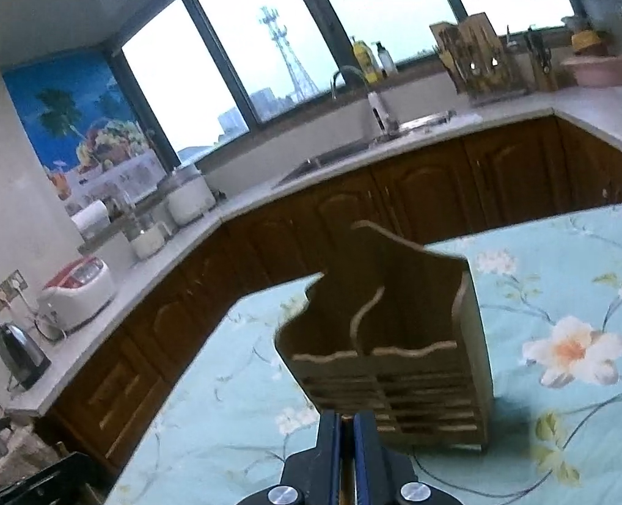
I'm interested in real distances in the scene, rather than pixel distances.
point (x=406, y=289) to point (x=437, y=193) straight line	1.04 metres.
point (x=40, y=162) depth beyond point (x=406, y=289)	1.19 metres.
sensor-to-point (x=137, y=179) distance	1.99 metres.
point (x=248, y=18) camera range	1.69 metres.
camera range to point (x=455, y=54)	1.29 metres.
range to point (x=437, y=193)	1.21 metres.
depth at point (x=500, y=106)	1.18 metres.
